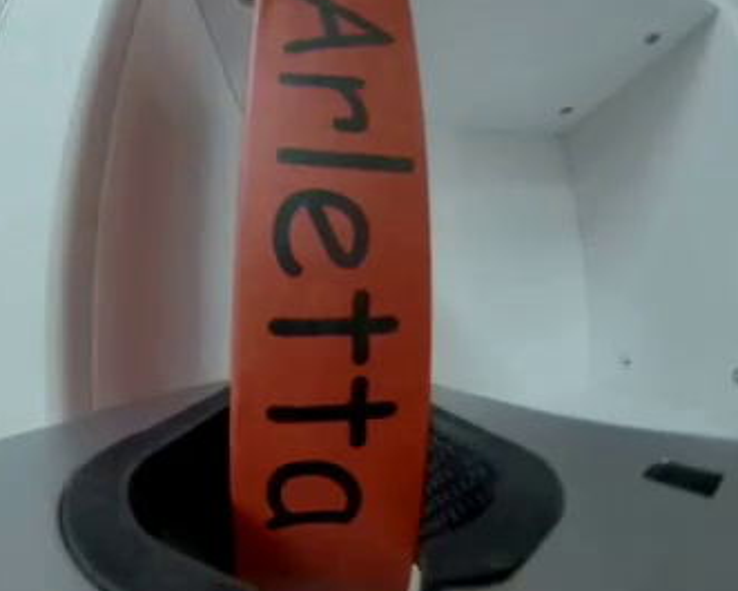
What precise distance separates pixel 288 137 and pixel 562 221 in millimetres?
393

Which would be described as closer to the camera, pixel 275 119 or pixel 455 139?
pixel 275 119

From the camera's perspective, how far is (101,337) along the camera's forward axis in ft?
0.30

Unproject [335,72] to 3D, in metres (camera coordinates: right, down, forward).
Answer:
(-0.007, -0.056, 0.073)

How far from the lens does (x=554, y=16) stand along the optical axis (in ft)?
0.59

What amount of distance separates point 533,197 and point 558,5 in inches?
8.79

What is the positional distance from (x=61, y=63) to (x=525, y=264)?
1.335ft

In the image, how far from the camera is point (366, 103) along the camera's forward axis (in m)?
0.08

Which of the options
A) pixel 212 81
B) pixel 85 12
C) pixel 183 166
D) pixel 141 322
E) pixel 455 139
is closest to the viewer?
pixel 85 12

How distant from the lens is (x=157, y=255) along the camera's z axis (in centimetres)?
13.0

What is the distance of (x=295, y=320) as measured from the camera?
75mm

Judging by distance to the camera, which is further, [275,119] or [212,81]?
[212,81]

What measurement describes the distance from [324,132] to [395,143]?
18 millimetres

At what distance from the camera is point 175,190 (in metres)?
0.15

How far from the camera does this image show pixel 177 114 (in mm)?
138

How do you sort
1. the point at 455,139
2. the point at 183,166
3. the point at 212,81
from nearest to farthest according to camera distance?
the point at 183,166 < the point at 212,81 < the point at 455,139

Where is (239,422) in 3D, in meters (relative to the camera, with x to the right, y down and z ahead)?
(-0.029, 0.030, 0.074)

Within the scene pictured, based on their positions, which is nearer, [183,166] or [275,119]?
[275,119]

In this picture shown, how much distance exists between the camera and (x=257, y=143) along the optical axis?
0.07 metres

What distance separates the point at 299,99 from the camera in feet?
0.24

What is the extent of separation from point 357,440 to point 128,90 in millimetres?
141

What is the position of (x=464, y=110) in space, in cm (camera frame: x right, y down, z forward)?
(10.5, -18.6, 31.4)

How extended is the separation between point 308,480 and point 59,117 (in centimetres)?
12.1
